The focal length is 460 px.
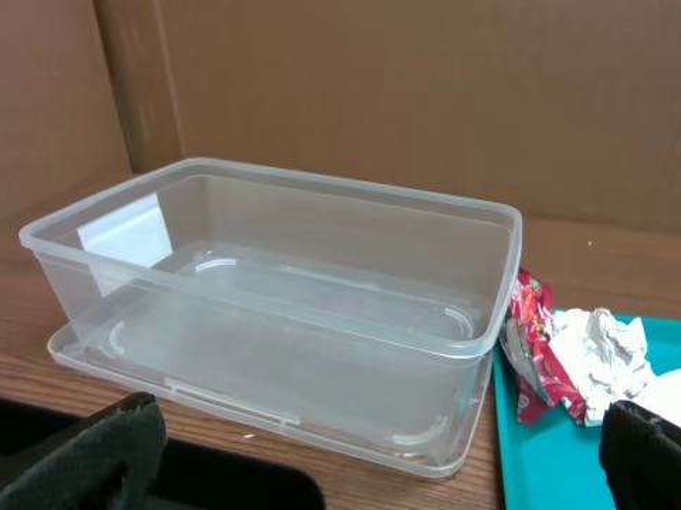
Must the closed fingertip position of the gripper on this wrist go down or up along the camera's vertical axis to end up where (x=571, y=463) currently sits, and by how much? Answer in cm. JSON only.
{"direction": "down", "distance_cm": 9.5}

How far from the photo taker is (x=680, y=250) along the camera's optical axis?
1.604 ft

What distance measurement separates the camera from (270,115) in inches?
25.31

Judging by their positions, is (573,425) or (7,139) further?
(7,139)

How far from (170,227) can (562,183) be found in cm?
46.0

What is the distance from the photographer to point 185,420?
31.8 centimetres

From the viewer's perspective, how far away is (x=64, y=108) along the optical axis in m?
0.640

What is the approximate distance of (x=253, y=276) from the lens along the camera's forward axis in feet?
1.547

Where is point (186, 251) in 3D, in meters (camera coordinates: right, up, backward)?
(-0.157, 0.003, -0.491)

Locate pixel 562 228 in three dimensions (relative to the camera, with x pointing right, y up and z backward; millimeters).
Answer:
(272, 32, -540)

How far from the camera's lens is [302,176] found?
438mm

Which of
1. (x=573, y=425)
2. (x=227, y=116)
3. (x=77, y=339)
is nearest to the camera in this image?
(x=573, y=425)

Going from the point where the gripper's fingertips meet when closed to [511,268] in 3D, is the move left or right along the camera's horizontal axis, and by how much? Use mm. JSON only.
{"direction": "right", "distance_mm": 105}

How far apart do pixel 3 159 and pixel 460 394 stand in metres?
0.589

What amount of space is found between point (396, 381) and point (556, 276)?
25.6 cm

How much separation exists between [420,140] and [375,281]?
0.768 feet

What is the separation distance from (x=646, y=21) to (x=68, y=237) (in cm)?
58.1

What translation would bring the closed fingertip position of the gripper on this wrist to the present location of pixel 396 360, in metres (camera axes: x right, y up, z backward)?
(0.025, -0.028, -0.175)

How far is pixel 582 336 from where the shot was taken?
326mm

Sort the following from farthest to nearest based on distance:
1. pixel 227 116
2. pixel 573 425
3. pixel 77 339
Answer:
1. pixel 227 116
2. pixel 77 339
3. pixel 573 425

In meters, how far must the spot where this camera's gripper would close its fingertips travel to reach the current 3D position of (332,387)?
0.216

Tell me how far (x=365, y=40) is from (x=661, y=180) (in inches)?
15.68

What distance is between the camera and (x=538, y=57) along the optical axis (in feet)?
1.652

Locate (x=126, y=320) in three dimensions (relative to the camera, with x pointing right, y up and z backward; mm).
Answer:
(-154, -48, -349)

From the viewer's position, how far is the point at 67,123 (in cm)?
64.8

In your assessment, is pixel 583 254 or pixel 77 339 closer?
pixel 77 339

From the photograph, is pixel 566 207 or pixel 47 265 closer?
pixel 47 265
